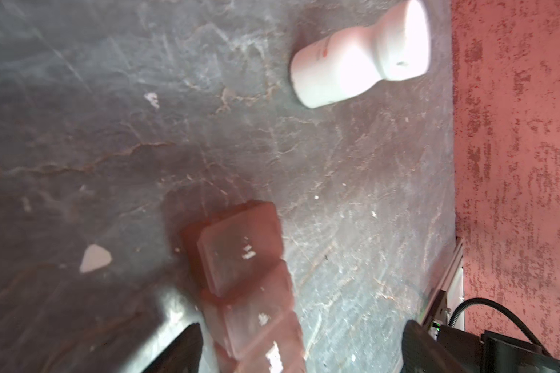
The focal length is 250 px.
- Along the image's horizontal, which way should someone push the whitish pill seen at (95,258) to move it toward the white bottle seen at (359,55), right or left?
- right
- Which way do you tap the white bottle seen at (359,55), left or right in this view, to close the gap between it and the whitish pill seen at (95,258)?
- left
